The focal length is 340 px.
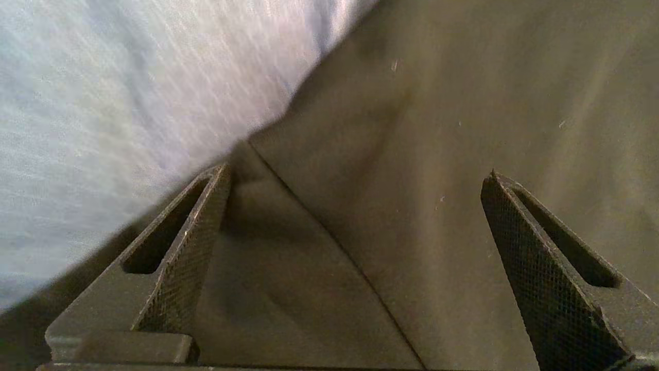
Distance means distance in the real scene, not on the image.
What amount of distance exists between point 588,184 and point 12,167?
26.4 cm

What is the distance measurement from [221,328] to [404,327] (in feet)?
0.24

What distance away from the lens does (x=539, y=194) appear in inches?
6.76

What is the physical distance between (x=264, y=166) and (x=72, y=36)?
8.6 cm

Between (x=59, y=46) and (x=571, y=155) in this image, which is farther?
(x=571, y=155)

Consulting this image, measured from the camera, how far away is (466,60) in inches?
6.21

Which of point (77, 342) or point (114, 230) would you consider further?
point (114, 230)

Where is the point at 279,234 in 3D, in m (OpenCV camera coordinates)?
(-0.020, 0.017, 0.130)

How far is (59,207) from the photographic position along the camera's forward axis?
4.87 inches

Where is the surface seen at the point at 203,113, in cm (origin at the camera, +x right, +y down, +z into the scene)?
(-5.1, -3.1, 13.5)

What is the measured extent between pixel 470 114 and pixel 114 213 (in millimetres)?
161

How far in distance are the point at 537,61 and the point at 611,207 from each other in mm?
94

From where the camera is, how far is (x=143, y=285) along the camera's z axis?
6.9 cm

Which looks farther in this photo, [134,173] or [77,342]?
[134,173]

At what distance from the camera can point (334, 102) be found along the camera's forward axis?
0.433ft

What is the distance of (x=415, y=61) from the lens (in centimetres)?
14.8

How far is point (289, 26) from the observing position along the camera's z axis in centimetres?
14.3

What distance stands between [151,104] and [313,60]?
69 mm

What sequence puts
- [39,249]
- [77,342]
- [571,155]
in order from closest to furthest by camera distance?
[77,342] < [39,249] < [571,155]

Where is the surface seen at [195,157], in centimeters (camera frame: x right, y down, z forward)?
(-5.4, -1.3, 13.5)

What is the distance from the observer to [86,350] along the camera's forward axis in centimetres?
5.6

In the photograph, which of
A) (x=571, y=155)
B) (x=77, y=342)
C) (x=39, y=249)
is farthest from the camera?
(x=571, y=155)

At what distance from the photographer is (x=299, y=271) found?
0.13 metres
